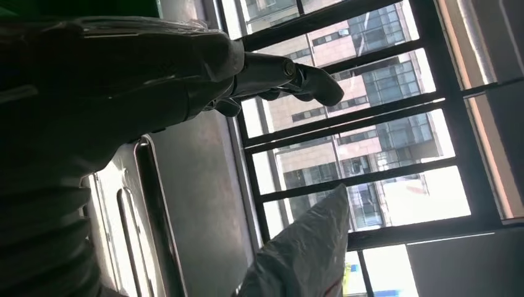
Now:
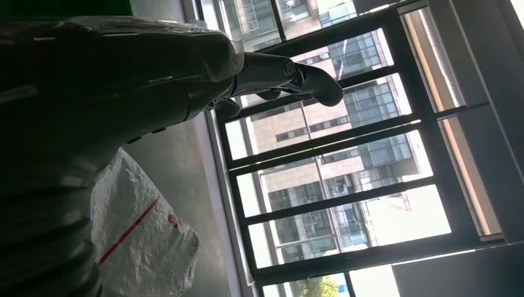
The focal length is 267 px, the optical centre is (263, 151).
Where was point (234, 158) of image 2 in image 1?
[250, 136]
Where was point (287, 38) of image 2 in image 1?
[306, 12]
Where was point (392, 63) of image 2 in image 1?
[417, 37]
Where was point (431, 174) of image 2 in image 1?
[452, 155]
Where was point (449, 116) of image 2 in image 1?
[477, 94]
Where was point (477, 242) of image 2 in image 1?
[498, 225]
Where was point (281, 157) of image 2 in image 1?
[296, 136]
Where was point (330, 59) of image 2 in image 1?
[350, 35]
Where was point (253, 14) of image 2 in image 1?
out of view
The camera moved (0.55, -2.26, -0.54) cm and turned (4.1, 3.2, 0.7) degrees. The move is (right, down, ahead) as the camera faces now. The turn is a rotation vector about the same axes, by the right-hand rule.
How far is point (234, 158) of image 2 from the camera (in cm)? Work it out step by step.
Same point in image 1: (250, 136)
Lens distortion: small
Corrected for the turn = (250, 136) rotated by (-4.1, -3.2, -0.7) degrees = (235, 155)
Disparity in y = 155 - 158 = -3 px, too small to triangulate
Depth by eye ≈ 279.4 cm
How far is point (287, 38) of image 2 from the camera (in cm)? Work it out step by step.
Same point in image 1: (306, 12)
Lens distortion: small
Corrected for the turn = (306, 12) rotated by (-4.1, -3.2, -0.7) degrees = (288, 36)
Disparity in y = 36 - 38 = -2 px, too small to triangulate
Depth by eye ≈ 258.7 cm
